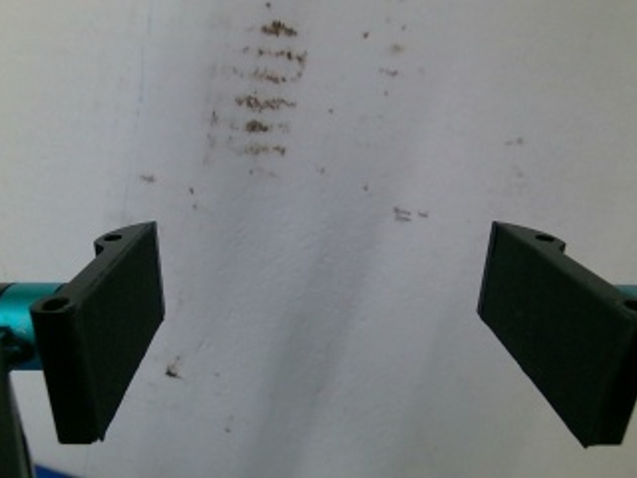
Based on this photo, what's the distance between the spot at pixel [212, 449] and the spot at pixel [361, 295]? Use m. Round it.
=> Approximately 0.12 m.
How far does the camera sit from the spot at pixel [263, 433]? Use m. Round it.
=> Around 0.22 m.
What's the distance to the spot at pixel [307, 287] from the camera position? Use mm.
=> Depth: 212 mm.
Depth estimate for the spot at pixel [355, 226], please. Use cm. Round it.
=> Its depth is about 21 cm.
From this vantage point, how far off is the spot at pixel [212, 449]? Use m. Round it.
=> 0.23 m or so.
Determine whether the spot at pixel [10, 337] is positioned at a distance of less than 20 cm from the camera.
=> yes
